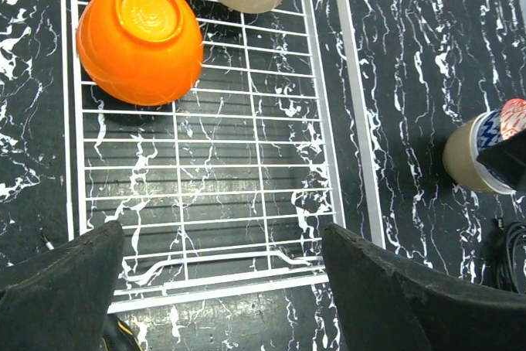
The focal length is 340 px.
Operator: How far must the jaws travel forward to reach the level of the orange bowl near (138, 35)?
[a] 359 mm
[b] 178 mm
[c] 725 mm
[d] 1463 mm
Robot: b
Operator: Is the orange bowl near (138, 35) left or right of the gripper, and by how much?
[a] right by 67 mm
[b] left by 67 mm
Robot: b
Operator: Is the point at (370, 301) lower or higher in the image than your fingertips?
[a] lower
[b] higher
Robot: a
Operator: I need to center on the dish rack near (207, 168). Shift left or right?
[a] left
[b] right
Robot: a
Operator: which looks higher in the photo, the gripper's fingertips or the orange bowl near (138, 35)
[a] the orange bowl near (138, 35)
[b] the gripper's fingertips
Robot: a
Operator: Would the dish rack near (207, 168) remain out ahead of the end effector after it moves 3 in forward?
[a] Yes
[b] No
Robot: a
